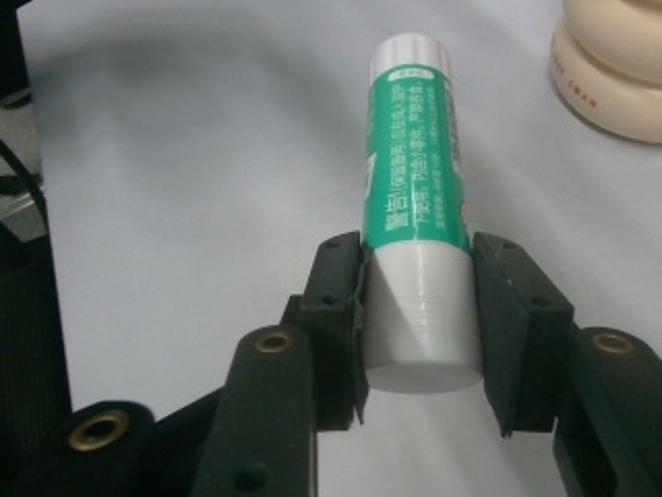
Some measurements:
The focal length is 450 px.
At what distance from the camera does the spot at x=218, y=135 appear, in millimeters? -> Close to 272 mm.
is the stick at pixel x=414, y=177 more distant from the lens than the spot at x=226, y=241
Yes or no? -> No.
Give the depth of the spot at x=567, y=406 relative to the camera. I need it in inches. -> Maybe 2.6 in.
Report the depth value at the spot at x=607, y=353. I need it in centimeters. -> I'd estimate 6.1 cm.
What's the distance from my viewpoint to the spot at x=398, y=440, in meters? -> Estimated at 0.166 m.
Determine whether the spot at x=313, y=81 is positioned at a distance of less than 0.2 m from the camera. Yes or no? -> No.
